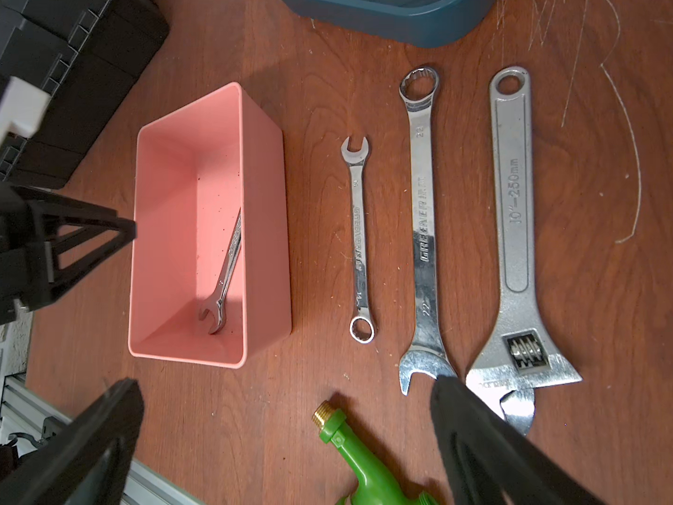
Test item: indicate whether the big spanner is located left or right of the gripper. right
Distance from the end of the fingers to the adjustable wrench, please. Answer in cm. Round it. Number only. 21
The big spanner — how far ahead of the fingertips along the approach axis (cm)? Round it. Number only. 17
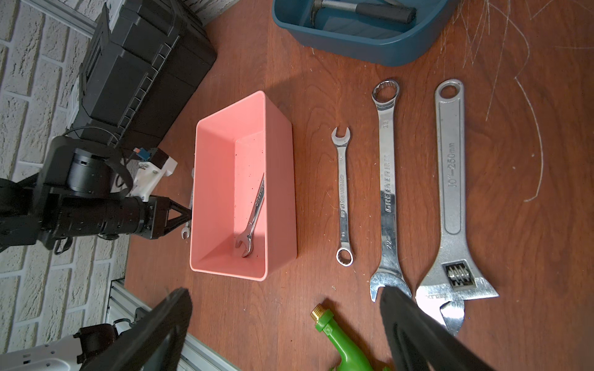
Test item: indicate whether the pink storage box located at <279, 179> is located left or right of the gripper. left
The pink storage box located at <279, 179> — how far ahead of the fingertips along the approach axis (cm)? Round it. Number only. 20
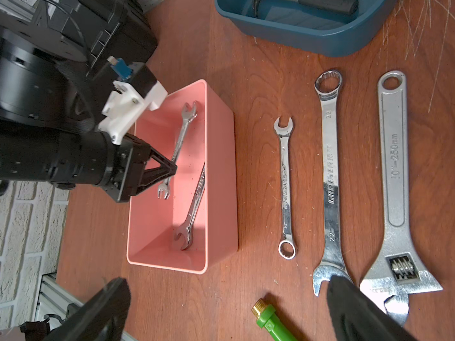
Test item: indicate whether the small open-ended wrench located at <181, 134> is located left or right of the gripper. left
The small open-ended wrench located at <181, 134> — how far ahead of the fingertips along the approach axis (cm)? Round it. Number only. 29
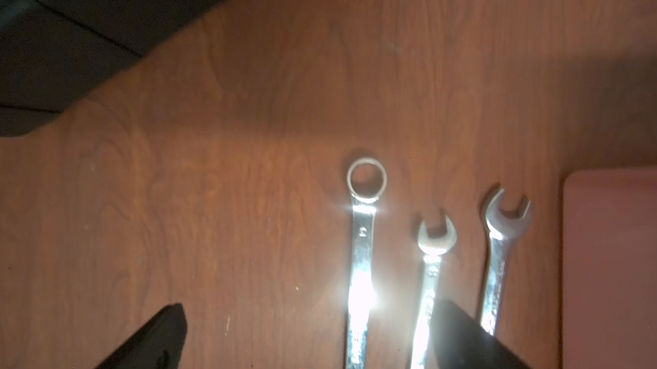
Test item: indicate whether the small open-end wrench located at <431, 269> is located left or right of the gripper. right
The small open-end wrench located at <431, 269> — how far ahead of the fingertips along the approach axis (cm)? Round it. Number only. 8
